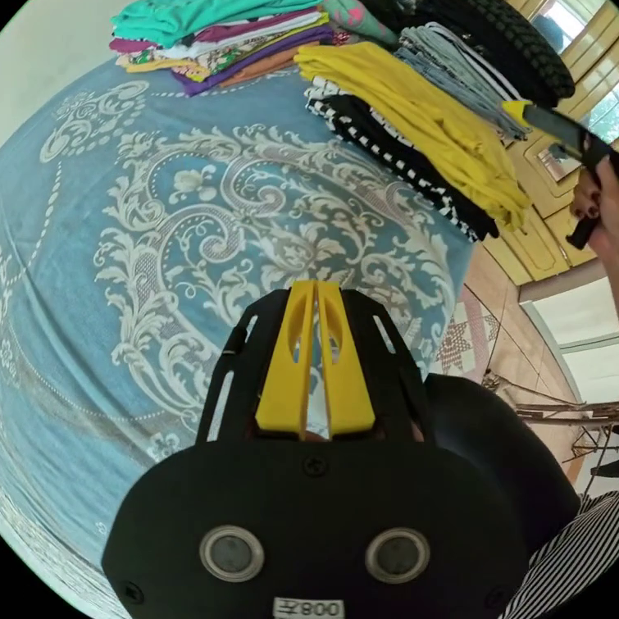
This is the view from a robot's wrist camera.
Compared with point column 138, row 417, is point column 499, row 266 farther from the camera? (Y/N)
Y

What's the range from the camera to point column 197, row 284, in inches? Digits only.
11.1

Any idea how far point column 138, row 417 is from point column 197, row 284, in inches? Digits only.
7.7

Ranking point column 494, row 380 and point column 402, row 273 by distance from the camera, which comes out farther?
point column 494, row 380

